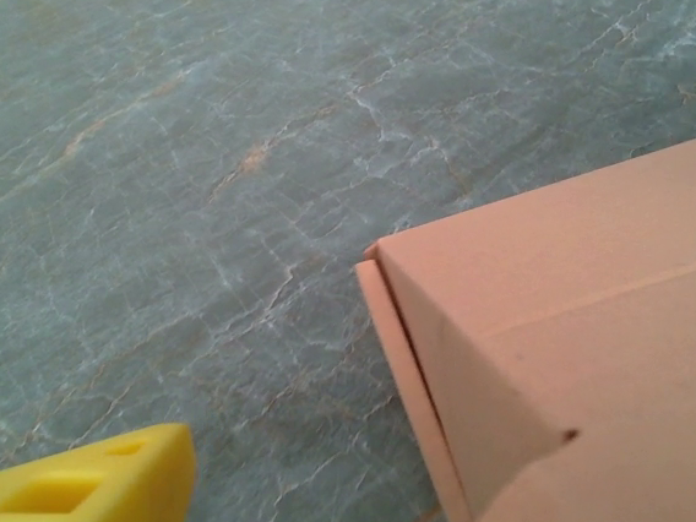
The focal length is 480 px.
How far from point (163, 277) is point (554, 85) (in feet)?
0.647

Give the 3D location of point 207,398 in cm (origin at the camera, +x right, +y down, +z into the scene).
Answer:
(-4.7, 4.6, 15.8)

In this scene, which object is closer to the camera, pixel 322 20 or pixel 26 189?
pixel 26 189

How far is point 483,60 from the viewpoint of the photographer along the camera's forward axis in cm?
25.1

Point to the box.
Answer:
(587, 342)

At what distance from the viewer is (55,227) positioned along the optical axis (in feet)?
0.734

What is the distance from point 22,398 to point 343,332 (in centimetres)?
11.9

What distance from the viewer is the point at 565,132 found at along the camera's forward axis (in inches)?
8.22

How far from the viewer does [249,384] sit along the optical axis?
15.9 centimetres

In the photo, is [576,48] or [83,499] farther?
[576,48]

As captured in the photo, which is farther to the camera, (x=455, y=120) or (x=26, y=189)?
(x=26, y=189)

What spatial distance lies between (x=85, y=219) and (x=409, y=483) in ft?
0.612

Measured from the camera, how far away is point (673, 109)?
0.207 metres

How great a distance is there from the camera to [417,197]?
199 mm

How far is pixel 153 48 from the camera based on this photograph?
320mm

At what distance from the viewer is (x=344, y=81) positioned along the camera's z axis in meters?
0.259

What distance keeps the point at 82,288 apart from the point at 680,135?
253 mm

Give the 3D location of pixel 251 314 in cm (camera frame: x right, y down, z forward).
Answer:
(-3.5, 2.0, 17.6)
